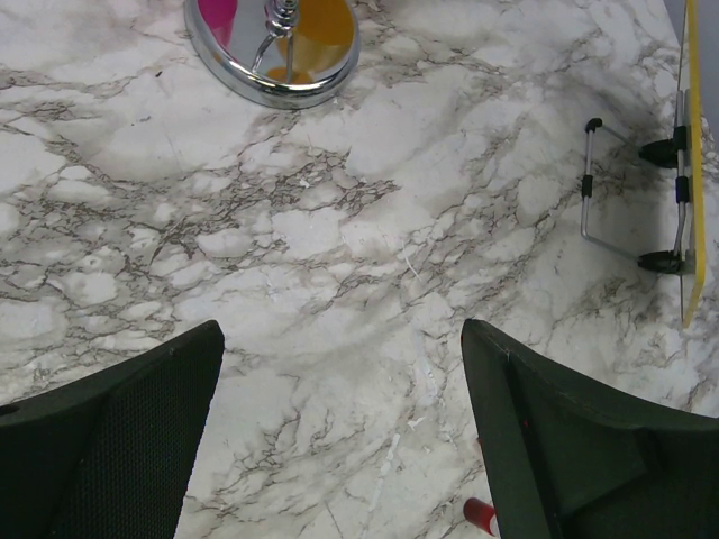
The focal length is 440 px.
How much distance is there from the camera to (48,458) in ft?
0.21

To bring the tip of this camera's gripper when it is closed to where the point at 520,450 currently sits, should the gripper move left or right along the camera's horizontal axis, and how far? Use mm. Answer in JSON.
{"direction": "right", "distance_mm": 42}

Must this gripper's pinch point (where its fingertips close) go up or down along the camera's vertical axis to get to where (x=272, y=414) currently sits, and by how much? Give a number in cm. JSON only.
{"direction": "down", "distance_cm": 8.6}

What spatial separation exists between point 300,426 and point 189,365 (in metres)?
0.24

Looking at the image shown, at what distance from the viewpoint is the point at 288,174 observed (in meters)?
0.36

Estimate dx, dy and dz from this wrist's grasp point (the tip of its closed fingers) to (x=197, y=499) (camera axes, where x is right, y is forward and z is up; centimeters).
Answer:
(-10.7, 15.0, -13.5)

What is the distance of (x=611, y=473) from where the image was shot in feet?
0.20

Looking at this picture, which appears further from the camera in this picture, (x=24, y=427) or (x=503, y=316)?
(x=503, y=316)

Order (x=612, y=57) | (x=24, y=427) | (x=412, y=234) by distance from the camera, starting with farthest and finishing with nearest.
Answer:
(x=612, y=57) > (x=412, y=234) > (x=24, y=427)

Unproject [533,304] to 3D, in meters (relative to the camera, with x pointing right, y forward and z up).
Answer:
(0.173, 0.450, -0.030)

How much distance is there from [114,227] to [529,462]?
30.7cm

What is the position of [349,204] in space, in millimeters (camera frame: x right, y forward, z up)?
(-12, 382, 61)

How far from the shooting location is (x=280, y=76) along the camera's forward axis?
355mm

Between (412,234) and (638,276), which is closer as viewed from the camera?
(412,234)

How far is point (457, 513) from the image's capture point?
1.240 feet

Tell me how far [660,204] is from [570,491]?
0.62 meters

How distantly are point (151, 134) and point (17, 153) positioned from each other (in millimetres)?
84

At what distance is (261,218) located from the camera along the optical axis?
0.35 meters

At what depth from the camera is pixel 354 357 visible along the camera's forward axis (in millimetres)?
362

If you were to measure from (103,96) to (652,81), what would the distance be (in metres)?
0.67

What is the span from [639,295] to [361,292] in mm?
364

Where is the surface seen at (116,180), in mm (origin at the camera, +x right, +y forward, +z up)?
(-175, 310, 68)

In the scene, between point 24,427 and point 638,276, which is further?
point 638,276

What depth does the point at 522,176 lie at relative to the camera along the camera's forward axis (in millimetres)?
472

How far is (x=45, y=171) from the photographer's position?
29.3cm

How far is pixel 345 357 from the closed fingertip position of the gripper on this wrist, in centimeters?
21.5

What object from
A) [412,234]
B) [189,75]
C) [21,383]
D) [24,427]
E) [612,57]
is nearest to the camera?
[24,427]
